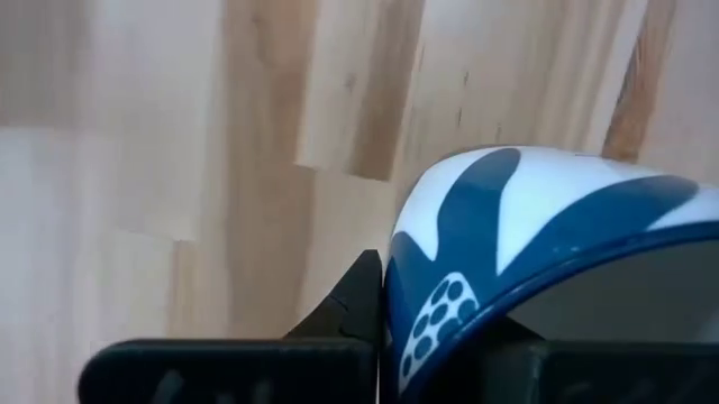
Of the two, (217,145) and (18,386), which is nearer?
(217,145)

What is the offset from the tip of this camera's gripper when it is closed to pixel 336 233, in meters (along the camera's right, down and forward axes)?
(-0.023, -0.005, 0.069)

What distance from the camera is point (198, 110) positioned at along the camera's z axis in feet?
0.56

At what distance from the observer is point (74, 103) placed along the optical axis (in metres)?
0.17

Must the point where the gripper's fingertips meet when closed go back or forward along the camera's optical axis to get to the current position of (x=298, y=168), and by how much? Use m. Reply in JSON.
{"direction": "forward", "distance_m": 0.064}

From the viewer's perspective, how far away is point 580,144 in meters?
0.16

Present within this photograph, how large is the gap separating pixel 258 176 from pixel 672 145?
189mm

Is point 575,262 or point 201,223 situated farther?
point 201,223

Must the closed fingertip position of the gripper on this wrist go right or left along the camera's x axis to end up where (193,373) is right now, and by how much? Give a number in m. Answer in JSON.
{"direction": "left", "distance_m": 0.026}

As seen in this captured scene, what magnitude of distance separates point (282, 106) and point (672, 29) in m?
0.17

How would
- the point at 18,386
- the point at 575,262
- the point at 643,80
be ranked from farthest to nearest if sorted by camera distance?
the point at 18,386 → the point at 643,80 → the point at 575,262

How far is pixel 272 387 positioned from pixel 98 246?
0.654ft

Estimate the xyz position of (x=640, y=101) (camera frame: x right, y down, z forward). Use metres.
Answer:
(0.123, -0.046, 0.158)

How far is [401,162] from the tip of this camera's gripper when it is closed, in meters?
0.07

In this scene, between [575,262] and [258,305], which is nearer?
[575,262]

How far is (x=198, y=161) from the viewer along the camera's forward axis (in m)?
0.18

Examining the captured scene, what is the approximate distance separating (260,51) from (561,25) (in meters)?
0.13

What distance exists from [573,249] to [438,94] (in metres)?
0.12

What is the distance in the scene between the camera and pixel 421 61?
0.527ft

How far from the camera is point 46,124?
17.6 cm

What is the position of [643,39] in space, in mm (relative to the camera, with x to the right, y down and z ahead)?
(120, -71, 153)

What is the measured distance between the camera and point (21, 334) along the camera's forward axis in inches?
7.92

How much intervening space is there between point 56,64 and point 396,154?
166mm

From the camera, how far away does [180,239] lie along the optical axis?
184 millimetres

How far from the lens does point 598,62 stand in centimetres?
15.6

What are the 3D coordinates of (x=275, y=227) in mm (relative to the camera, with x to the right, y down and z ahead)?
(-43, 11, 180)

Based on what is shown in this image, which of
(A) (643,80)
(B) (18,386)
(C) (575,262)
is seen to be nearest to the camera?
(C) (575,262)
